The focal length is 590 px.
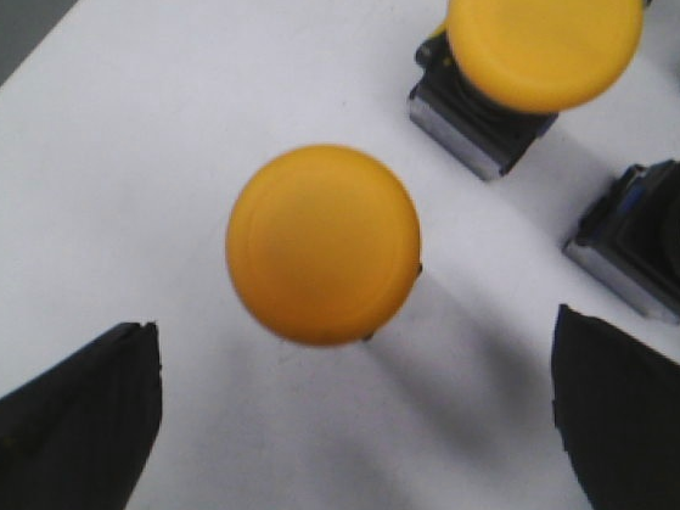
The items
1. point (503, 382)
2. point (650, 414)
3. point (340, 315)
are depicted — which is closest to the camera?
point (650, 414)

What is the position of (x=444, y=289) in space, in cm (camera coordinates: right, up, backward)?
(3.3, -1.1, -18.7)

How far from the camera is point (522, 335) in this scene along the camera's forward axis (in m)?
0.185

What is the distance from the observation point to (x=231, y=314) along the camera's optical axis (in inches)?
7.49

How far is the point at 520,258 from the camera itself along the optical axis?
18.7 cm

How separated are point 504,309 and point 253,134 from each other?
0.097 metres

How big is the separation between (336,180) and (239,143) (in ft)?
0.288

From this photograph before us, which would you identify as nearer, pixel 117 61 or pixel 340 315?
pixel 340 315

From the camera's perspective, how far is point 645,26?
189 millimetres

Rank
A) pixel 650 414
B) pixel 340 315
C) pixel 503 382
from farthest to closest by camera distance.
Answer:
pixel 503 382 > pixel 340 315 > pixel 650 414

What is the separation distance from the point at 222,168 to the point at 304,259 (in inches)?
3.53

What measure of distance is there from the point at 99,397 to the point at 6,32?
16.5 centimetres

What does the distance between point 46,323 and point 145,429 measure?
109 millimetres

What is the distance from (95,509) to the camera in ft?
0.280

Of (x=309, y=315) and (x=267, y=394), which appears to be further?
(x=267, y=394)

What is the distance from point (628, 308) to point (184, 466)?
145 millimetres

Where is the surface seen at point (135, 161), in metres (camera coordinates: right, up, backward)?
(-0.066, 0.030, -0.194)

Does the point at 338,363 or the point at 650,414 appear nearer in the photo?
the point at 650,414

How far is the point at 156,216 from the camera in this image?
0.632 ft

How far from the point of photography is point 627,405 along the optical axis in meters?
0.086

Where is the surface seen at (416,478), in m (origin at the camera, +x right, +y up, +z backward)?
(0.023, -0.067, -0.185)

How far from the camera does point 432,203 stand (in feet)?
0.619

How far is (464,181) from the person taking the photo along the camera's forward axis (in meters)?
0.189
